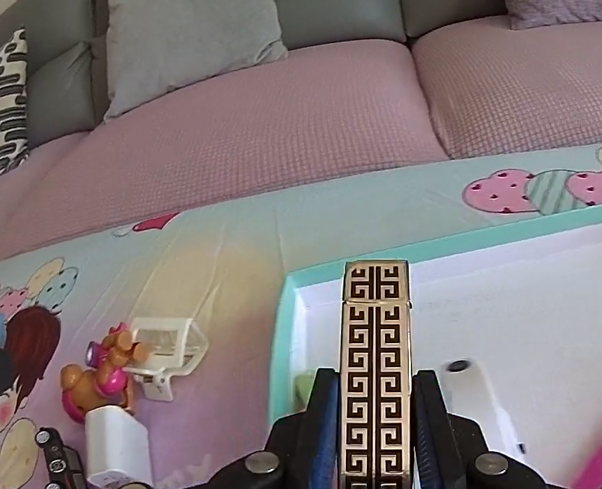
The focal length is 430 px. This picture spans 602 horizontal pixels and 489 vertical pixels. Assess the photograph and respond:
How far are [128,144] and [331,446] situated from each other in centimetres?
66.6

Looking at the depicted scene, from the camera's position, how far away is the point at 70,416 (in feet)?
0.788

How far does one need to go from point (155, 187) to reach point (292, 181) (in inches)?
7.25

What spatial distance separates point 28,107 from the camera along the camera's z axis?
3.230 feet

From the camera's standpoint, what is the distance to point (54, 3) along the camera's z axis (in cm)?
93.2

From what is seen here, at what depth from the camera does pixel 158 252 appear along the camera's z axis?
1.241 ft

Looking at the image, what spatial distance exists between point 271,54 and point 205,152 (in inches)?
13.29

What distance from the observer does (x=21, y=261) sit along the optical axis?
484 mm

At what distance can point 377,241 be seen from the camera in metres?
0.301

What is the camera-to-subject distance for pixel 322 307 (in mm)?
266

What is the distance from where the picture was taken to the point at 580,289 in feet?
0.688

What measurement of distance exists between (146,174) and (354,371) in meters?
0.496

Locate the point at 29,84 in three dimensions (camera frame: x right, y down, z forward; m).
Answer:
(-0.787, -0.453, 0.983)

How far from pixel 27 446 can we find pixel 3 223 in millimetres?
582

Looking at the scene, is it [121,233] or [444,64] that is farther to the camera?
[444,64]

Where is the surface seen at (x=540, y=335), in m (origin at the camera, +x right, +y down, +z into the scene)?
(0.127, 0.048, 0.199)

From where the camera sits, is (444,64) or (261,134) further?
(444,64)

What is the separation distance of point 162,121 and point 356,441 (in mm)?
667

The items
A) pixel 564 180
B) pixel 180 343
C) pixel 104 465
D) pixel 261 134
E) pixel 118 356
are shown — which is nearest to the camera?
pixel 104 465

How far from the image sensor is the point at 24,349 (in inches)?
13.19

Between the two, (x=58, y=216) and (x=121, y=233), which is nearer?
(x=121, y=233)

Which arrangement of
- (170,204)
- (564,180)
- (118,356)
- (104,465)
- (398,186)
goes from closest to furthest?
(104,465)
(118,356)
(564,180)
(398,186)
(170,204)

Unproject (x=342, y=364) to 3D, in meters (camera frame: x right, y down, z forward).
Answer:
(0.011, 0.033, 0.115)
